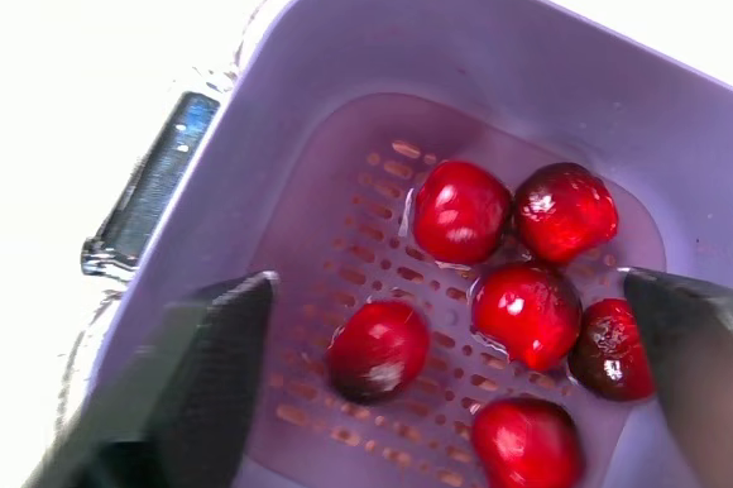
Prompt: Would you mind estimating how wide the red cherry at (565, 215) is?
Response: 2.9 cm

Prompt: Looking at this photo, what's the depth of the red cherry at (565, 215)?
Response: 14.4 cm

